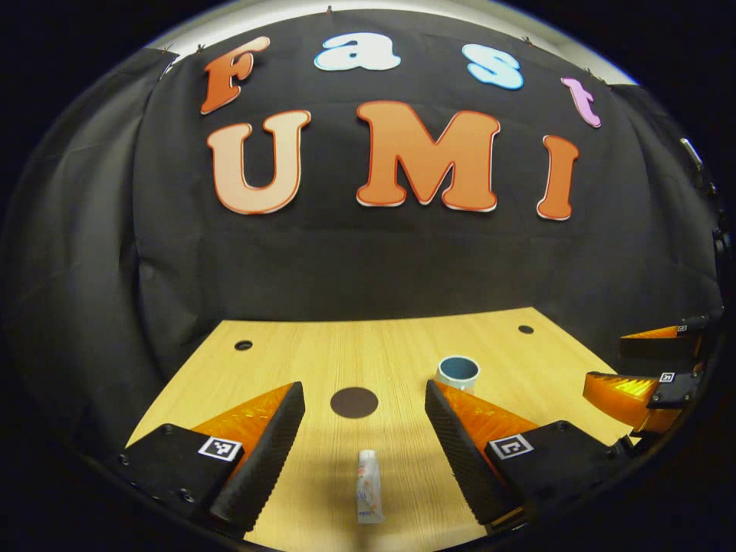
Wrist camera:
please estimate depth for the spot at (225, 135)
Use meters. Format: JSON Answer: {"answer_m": 0.404}
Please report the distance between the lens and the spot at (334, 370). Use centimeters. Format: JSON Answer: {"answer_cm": 44.0}
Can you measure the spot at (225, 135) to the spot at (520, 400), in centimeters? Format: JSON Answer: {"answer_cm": 87.9}
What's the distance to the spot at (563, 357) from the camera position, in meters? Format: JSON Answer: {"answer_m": 0.400}
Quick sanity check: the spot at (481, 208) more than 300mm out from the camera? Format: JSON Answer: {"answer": true}
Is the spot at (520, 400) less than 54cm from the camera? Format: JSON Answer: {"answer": true}
